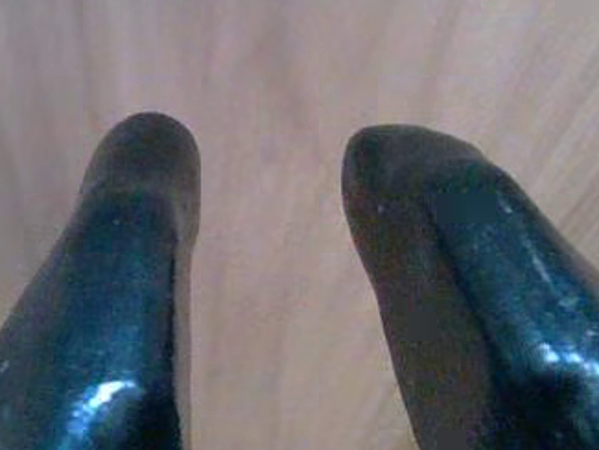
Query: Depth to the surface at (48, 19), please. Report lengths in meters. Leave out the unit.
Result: 0.217
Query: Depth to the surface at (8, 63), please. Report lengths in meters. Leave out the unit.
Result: 0.232
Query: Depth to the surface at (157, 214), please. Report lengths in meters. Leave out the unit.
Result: 0.068
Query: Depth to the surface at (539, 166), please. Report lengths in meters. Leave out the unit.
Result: 0.286
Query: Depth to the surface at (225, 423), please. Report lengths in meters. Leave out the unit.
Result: 0.499
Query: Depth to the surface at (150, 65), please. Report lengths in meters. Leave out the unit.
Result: 0.235
